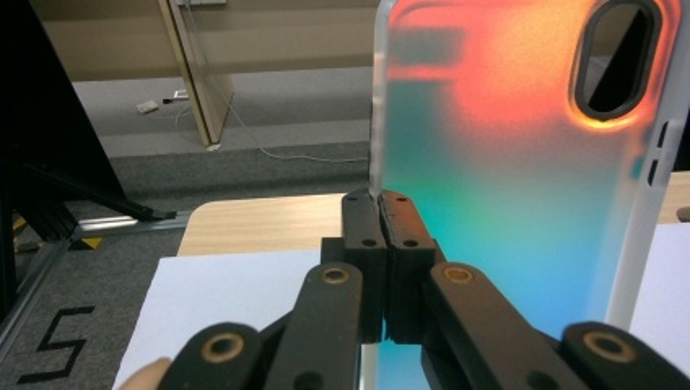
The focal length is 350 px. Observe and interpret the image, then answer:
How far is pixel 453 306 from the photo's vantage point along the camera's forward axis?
0.202ft

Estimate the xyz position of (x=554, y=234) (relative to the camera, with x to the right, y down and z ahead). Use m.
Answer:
(0.097, 0.018, 0.163)

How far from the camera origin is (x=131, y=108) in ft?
6.452

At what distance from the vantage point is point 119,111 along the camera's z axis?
1934 millimetres

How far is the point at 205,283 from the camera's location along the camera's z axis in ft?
0.994

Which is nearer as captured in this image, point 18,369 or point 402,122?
point 402,122

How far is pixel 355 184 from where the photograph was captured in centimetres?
147.0

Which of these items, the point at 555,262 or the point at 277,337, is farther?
the point at 555,262

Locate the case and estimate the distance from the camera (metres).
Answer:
[506, 163], 0.151 metres

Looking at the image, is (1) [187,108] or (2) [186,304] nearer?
(2) [186,304]

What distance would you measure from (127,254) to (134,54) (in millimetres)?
799

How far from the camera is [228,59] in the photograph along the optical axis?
4.819ft

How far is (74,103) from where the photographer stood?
3.174 feet

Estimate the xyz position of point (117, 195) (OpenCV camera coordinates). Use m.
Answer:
(-0.764, 0.002, 1.182)

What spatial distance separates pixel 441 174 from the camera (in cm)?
15.1

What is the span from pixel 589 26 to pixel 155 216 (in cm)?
135.7

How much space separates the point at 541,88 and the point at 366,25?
1470 millimetres

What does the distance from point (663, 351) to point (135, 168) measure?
1748 mm
